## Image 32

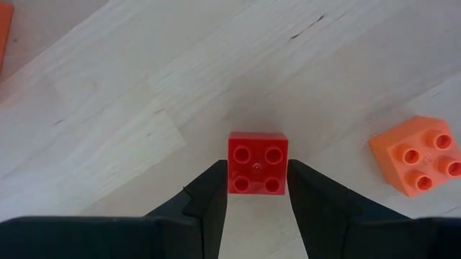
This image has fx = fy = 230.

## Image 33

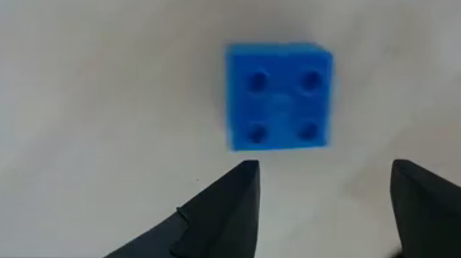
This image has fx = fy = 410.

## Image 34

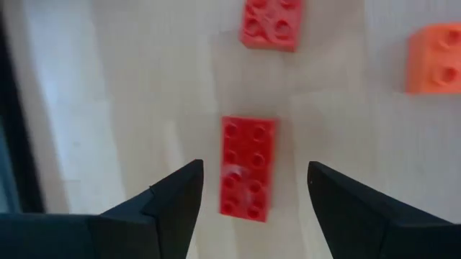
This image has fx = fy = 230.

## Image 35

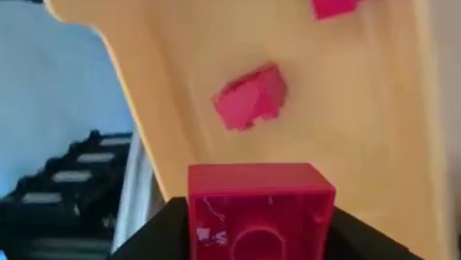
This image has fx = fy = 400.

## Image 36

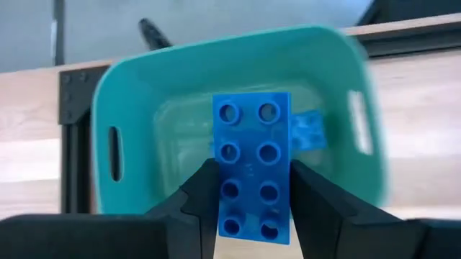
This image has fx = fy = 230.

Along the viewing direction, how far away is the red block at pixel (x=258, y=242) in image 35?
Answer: 8.9 cm
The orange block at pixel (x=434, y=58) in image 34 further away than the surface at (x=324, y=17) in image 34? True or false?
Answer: false
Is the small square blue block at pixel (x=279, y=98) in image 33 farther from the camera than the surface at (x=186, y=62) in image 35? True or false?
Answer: false
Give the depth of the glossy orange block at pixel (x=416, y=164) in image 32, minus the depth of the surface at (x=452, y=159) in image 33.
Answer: -4.2 cm
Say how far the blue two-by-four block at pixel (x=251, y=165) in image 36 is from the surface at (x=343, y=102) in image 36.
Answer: 14.6 cm
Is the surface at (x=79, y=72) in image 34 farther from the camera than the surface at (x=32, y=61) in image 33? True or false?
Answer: true
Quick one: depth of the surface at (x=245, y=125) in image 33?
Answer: 13.1 cm
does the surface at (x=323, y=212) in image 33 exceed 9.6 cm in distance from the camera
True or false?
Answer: true
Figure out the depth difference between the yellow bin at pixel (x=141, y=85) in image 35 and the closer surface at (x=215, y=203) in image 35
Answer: 14.1 cm
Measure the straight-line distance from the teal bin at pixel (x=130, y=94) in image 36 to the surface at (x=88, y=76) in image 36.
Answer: 8.5 cm
